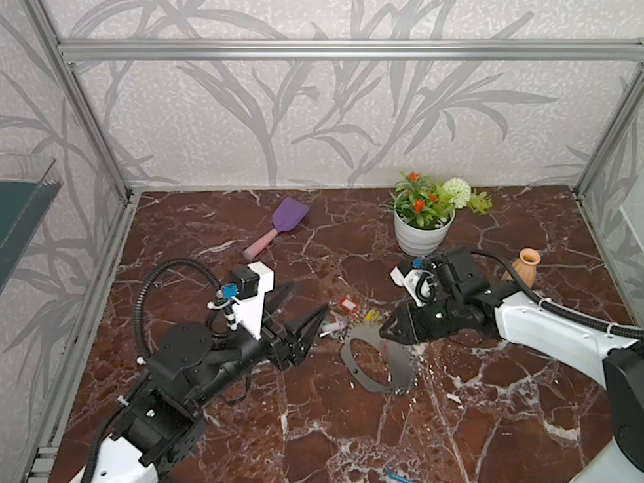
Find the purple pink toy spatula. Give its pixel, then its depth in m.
(290, 213), 1.175 m
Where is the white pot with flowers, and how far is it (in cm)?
(423, 213), 99.5 cm
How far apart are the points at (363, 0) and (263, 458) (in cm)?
84.7
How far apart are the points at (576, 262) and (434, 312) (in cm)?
49.6
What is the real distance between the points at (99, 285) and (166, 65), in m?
0.509
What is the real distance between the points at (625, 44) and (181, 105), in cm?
93.6
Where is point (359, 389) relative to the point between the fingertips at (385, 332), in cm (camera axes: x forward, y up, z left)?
1.7, -11.0, 4.7
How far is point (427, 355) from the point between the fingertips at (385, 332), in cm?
12.3
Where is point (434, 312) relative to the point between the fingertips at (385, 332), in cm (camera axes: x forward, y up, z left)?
-9.7, 5.3, -6.9
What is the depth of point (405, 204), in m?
0.999
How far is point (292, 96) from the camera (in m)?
1.070
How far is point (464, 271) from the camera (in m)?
0.733
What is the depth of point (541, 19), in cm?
94.2
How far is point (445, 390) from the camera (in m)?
0.901
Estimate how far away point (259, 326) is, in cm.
59.9
